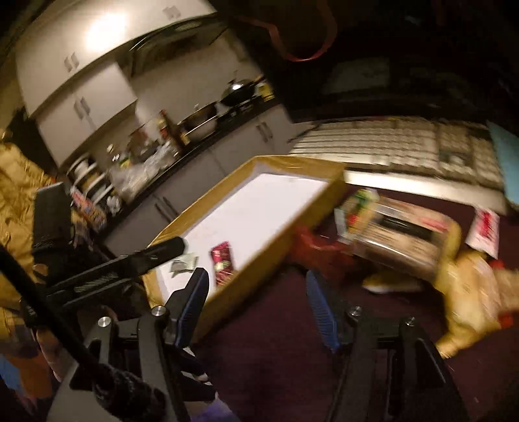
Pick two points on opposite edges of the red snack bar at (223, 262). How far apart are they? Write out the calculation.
Actual span ≈ 2.9 cm
Opposite edges: (212, 265), (233, 261)
Span in pixels = √((233 − 212)² + (265 − 261)²) = 21 px
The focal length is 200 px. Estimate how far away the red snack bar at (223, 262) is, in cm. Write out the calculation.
Distance from the camera = focal length × actual span / span in pixels = 200 × 2.9 / 21 = 27.6 cm
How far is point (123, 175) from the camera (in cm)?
85.6
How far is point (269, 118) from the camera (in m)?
1.194
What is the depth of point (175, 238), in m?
0.168
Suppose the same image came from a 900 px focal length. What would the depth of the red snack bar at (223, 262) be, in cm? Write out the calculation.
Distance from the camera = focal length × actual span / span in pixels = 900 × 2.9 / 21 = 124.3 cm
